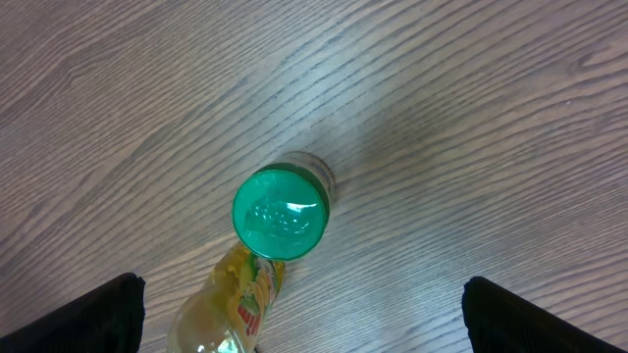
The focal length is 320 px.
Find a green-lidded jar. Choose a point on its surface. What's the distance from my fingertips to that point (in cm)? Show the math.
Where the fingertips would meet: at (310, 291), depth ≈ 9.5 cm
Green-lidded jar: at (285, 196), depth ≈ 20.9 cm
Ahead = object depth − fingertip depth = 20.9 − 9.5 = 11.4 cm
Right of the fingertips ≈ -1.7 cm
Down from the fingertips ≈ -2.1 cm
Distance = √(ahead² + right² + down²) = √(11.4² + (-1.7)² + (-2.1)²) = 11.7 cm
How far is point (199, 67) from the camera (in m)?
0.283
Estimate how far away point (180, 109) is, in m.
0.294
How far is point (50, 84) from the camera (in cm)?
30.6
